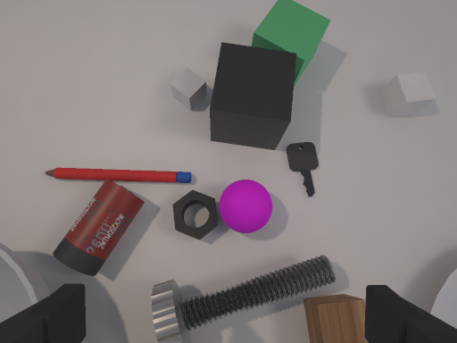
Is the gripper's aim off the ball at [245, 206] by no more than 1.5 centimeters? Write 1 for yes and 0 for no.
0

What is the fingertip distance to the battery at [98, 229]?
12.7 centimeters

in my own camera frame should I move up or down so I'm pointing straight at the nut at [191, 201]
up

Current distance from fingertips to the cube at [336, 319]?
11.7 centimeters

